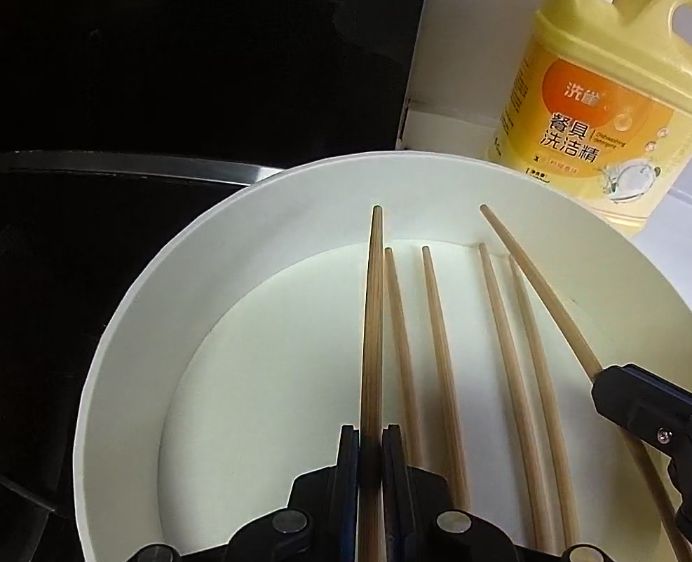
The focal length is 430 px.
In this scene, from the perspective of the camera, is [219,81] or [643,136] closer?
[643,136]

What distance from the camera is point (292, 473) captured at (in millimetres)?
170

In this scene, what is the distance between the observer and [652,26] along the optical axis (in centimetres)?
16.2

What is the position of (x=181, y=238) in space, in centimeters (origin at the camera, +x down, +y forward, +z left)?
(-1.9, 17.0, 6.8)

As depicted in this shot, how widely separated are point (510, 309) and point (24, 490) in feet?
0.844

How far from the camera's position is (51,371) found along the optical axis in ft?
0.556

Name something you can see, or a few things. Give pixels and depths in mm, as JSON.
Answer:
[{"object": "yellow detergent bottle", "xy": [615, 121], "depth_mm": 207}, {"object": "wide white bowl", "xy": [125, 352], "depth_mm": 149}]

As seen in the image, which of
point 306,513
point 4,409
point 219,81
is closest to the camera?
point 306,513

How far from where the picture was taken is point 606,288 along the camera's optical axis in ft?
0.710

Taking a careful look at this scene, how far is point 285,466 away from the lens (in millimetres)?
172

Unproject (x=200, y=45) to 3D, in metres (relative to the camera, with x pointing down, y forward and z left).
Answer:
(-0.154, 0.237, 0.095)

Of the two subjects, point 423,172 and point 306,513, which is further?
point 423,172

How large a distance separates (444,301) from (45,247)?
28.7 cm

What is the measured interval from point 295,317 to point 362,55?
0.156 metres

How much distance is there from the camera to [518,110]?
238 mm

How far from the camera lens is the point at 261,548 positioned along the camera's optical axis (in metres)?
0.066

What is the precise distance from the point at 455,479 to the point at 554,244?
0.473 feet

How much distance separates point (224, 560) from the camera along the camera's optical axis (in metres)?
0.062
